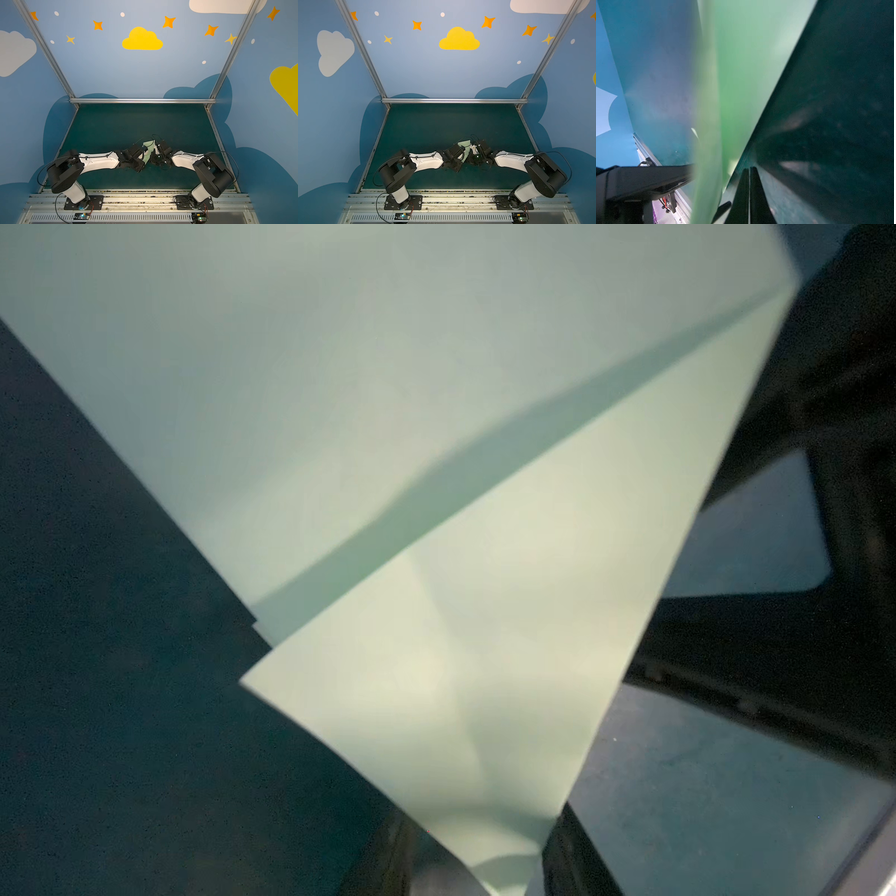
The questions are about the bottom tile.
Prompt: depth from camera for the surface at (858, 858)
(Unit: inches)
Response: 5.0 in.

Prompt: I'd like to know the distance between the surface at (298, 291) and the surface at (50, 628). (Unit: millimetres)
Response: 84 mm.

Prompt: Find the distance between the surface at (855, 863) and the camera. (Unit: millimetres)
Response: 127 mm.

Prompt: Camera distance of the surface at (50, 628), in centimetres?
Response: 8.7 cm.

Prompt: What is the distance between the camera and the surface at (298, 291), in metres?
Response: 0.066 m.

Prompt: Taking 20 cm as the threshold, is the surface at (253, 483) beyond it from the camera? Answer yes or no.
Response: No.

